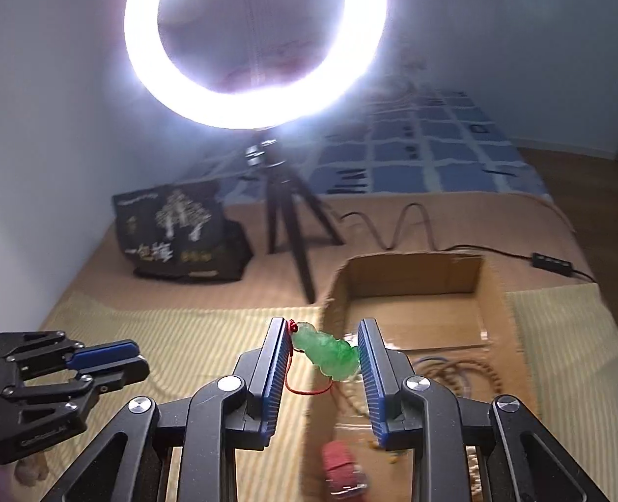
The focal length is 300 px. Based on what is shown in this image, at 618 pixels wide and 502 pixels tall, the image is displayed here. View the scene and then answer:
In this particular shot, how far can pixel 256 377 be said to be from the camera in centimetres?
8.4

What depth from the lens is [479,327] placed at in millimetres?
285

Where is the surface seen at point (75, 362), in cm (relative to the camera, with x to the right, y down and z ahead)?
(-16.3, 7.7, 15.2)

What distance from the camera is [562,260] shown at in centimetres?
32.9

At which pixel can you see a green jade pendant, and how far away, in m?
(326, 354), 0.113 m

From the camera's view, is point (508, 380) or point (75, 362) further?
point (508, 380)

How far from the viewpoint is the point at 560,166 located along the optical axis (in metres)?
1.109

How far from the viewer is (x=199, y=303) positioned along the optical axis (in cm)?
41.8

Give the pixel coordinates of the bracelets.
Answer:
[457, 372]

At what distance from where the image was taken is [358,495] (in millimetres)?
154

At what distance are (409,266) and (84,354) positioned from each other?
317 mm

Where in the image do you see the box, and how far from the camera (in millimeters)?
(491,315), 267 millimeters

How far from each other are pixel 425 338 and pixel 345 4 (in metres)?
0.342

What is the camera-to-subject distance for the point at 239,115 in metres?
0.285

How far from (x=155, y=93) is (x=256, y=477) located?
39.6 centimetres

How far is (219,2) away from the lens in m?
0.207

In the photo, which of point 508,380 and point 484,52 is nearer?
point 508,380

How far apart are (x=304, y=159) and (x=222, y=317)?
504 mm

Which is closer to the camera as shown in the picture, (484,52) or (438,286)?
(438,286)

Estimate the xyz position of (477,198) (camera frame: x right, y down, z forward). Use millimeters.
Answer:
(300, -94, 475)
